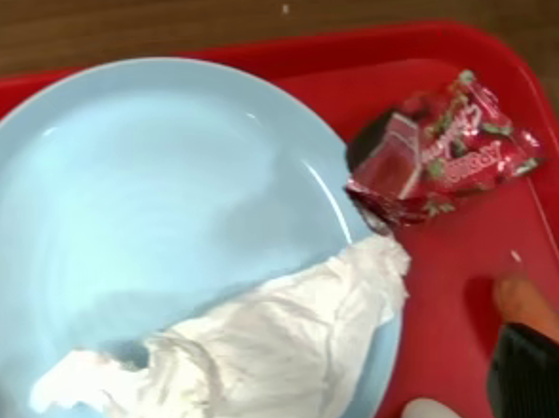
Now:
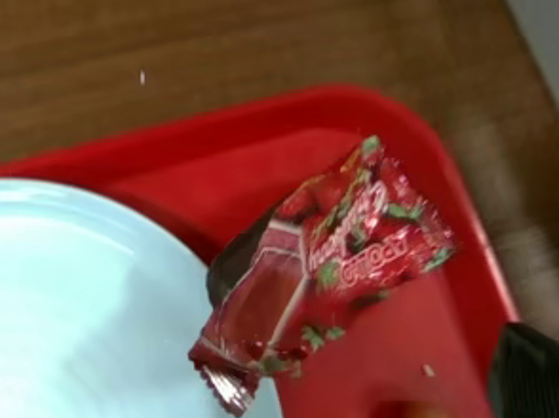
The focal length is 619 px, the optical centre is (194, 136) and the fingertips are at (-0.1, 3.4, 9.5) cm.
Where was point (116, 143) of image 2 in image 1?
[267, 45]
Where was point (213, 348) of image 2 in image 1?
[358, 190]
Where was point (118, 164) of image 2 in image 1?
[270, 64]
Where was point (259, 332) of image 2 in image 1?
[389, 192]
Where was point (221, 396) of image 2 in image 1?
[368, 223]
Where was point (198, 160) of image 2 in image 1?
[329, 73]
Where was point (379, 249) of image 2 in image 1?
[477, 157]
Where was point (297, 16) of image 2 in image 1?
out of view
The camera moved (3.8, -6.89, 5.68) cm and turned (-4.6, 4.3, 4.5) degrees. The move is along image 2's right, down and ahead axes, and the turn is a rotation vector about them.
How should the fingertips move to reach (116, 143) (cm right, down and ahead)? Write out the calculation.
Same point in image 1: (267, 45)
Lens distortion: small
With the camera's turn undone = (267, 45) rotated by (4.6, -4.3, -4.5) degrees = (212, -10)
Shift in y = -10 - 143 = -153 px
Pixels from centre = -10 - 136 = -146 px
Depth = (focal length * move down - pixels from centre * move ahead) / shift = (619 * (-6.89) - (-146) * 5.68) / (-153) = (-4264.91 - (-829.28)) / (-153) = -3435.63 / (-153) = 22.5 cm
Right of the camera = (x - centre x) * depth / focal length = (116 - 194) * 22.5 / 619 = -2.8 cm
Down from the camera = (y - centre y) * depth / focal length = (143 - 136) * 22.5 / 619 = 0.3 cm
From the fingertips = (right, down, depth) - fingertips = (-2.8, 0.3, 22.5) - (-0.1, 3.4, 9.5) = (-2.7, -3.1, 13.0) cm
Is that point where the fingertips would close? no
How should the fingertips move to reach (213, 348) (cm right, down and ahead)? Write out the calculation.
Same point in image 1: (358, 190)
Lens distortion: small
With the camera's turn undone = (358, 190) rotated by (4.6, -4.3, -4.5) degrees = (310, 129)
Shift in y = 129 - 348 = -219 px
Pixels from centre = 129 - 136 = -7 px
Depth = (focal length * move down - pixels from centre * move ahead) / shift = (619 * (-6.89) - (-7) * 5.68) / (-219) = (-4264.91 - (-39.76)) / (-219) = -4225.15 / (-219) = 19.3 cm
Right of the camera = (x - centre x) * depth / focal length = (213 - 194) * 19.3 / 619 = 0.6 cm
Down from the camera = (y - centre y) * depth / focal length = (348 - 136) * 19.3 / 619 = 6.6 cm
From the fingertips = (right, down, depth) - fingertips = (0.6, 6.6, 19.3) - (-0.1, 3.4, 9.5) = (0.7, 3.2, 9.8) cm
Is that point where the fingertips would close? no
